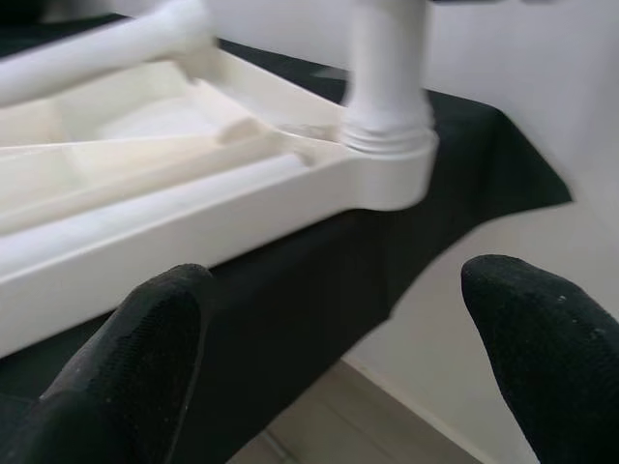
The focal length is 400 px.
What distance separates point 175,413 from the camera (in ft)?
0.243

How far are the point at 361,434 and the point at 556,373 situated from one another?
88.4cm

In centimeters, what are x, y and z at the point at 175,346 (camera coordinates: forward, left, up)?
(7.8, 2.7, -2.3)

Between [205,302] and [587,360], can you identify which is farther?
[205,302]

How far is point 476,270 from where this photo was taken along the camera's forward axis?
0.310ft

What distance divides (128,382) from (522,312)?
2.82 inches

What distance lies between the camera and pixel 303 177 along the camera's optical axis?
0.731ft

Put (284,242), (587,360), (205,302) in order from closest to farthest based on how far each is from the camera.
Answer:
(587,360) → (205,302) → (284,242)

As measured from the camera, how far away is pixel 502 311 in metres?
0.083

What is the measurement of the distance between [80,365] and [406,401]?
0.930 meters

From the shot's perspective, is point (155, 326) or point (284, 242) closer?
point (155, 326)

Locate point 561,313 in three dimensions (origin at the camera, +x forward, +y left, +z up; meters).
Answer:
(0.069, -0.043, -0.014)

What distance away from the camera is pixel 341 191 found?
0.250 m

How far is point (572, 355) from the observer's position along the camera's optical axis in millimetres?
65

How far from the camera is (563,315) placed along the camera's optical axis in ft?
0.226

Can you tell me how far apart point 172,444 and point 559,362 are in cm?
7.1

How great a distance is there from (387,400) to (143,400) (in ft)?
2.989

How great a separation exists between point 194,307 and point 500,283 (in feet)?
0.215

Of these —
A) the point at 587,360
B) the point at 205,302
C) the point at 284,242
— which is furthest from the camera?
the point at 284,242

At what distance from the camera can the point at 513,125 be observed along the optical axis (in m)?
0.407

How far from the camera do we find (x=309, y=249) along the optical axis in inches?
9.54

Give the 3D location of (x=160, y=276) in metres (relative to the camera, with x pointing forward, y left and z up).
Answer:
(0.088, 0.034, -0.010)
